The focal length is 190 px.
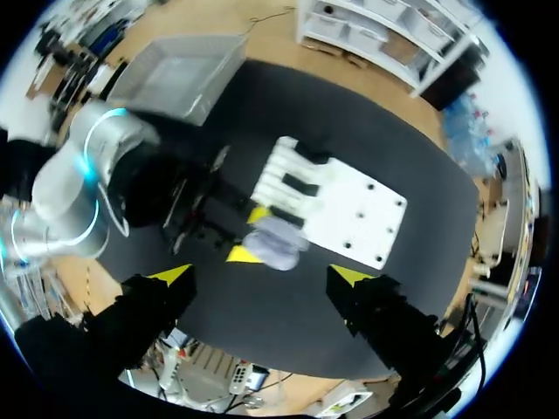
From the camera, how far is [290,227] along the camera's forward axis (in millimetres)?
154

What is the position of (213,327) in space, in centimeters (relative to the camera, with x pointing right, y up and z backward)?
(-12.0, -27.2, -32.5)

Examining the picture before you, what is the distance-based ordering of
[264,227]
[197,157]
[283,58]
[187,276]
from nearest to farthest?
[187,276] → [264,227] → [197,157] → [283,58]

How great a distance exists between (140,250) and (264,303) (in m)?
0.300

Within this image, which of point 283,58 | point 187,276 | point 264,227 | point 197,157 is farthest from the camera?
point 283,58

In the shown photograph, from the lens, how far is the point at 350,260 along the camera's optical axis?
0.318 metres

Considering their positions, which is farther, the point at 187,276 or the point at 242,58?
the point at 242,58

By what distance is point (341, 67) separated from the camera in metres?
1.125

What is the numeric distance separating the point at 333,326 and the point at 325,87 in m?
0.525

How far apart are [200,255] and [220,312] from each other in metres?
0.129

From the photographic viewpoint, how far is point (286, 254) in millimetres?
158

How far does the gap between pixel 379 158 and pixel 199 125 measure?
1.257 feet

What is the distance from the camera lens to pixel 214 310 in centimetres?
32.7

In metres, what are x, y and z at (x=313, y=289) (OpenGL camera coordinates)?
(0.086, -0.164, -0.320)

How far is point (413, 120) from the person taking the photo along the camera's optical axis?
1.056 m

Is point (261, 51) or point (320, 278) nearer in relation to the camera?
point (320, 278)

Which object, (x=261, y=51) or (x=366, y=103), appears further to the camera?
(x=261, y=51)

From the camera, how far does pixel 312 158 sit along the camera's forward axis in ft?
1.009

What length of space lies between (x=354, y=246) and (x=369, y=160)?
0.174m

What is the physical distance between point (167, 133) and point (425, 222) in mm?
630

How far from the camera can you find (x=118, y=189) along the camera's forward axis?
0.103m

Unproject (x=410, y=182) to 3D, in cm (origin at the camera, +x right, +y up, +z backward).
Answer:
(31.5, 4.8, -31.8)

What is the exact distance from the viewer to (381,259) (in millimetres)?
307
